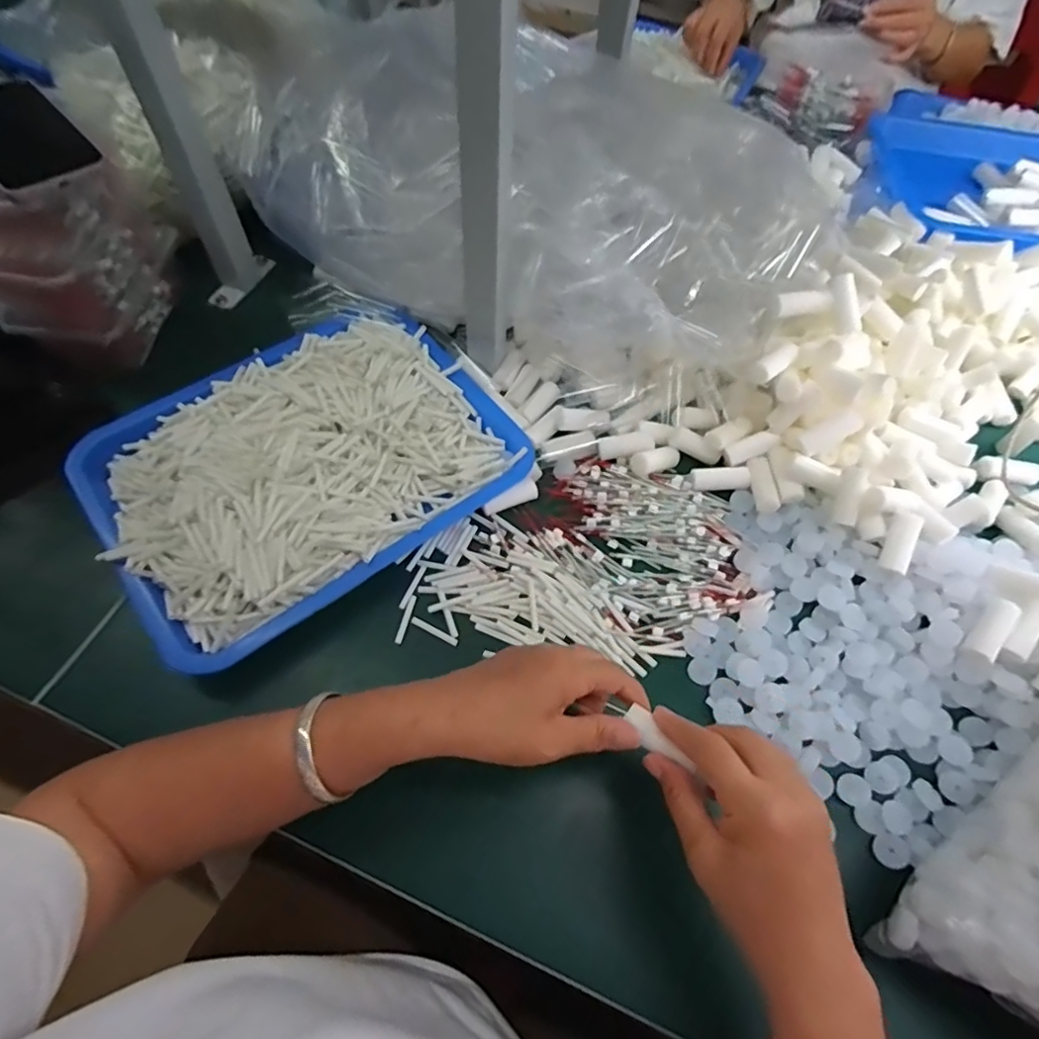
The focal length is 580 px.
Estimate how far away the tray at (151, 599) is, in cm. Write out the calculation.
Edge pixels: (123, 588), (467, 371)
Physical span ≈ 34.6 cm
Span in the image = √((467 − 123)² + (588 − 371)²) = 407 px
Depth = focal length × physical span / span in the image = 580 × 34.6 / 407 = 49.3 cm
